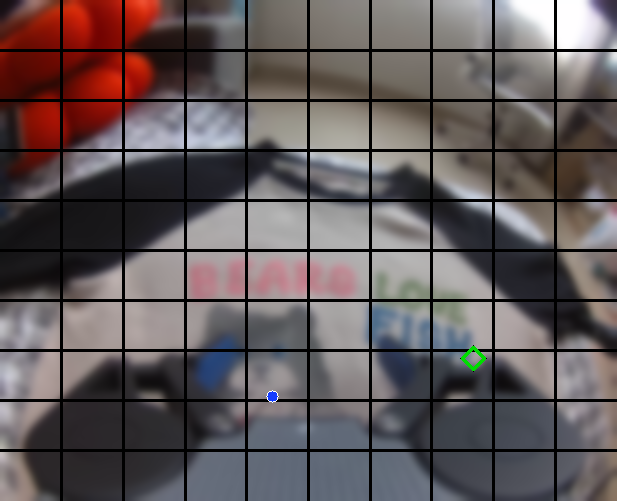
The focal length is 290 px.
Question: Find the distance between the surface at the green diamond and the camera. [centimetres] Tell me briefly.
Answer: Around 17.1 cm.

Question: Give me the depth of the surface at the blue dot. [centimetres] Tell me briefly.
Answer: About 14.5 cm.

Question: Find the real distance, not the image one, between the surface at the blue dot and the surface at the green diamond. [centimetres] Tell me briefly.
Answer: Best guess: 13.8 cm.

